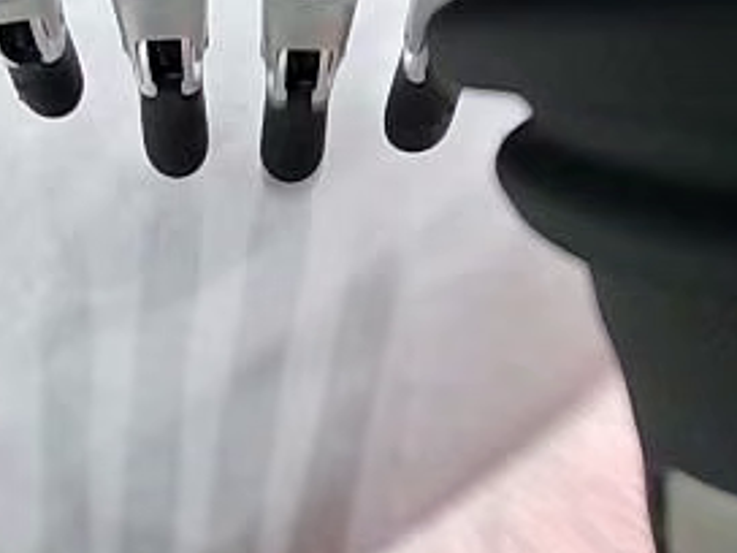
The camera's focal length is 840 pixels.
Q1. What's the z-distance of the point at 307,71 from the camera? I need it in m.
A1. 0.163 meters

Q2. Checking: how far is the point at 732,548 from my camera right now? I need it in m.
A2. 0.073 meters

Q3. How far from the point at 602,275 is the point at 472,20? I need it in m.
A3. 0.022 meters

